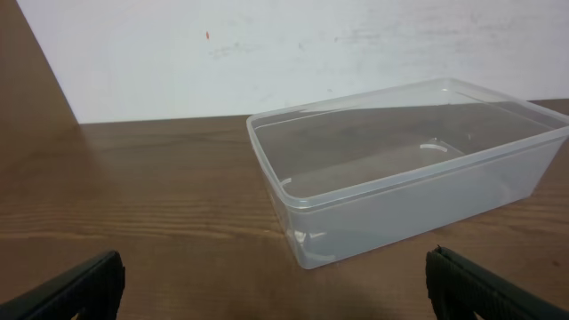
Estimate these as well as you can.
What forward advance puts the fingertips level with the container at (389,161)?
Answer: roughly 0.315 m
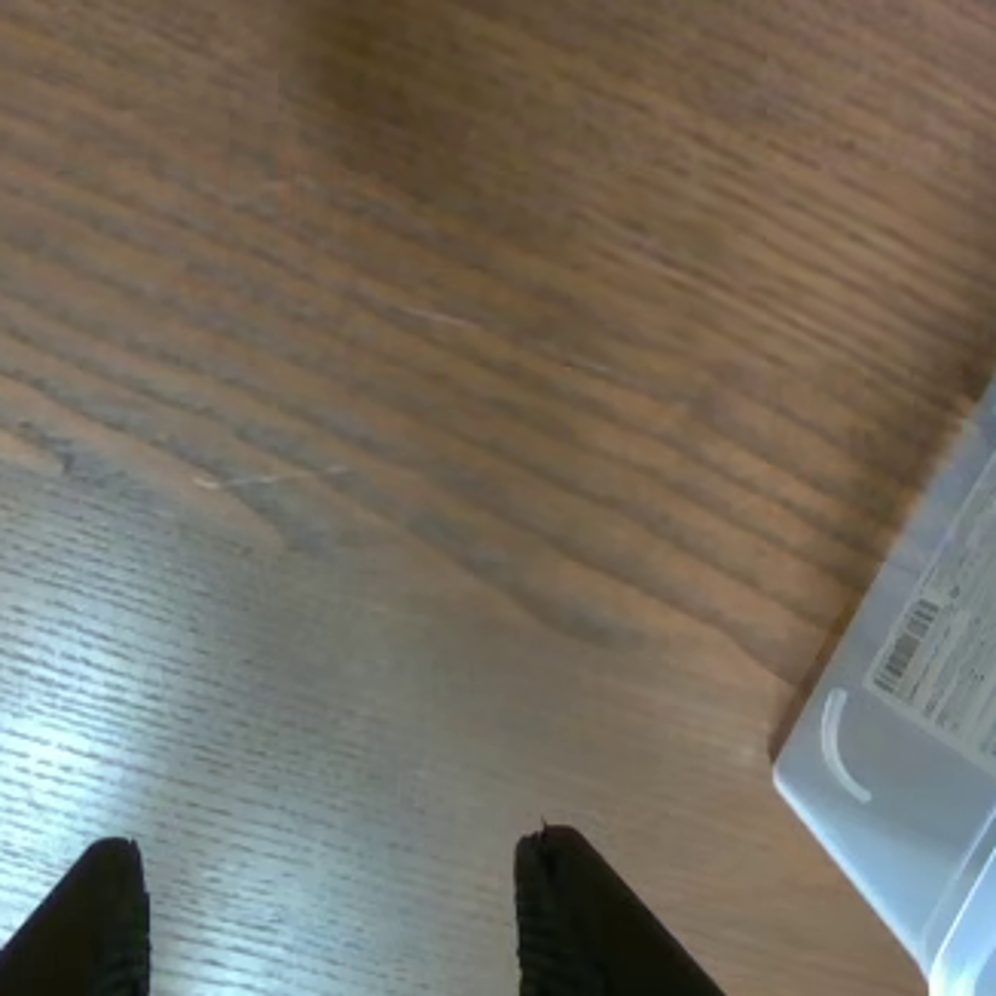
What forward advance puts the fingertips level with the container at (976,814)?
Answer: roughly 0.094 m
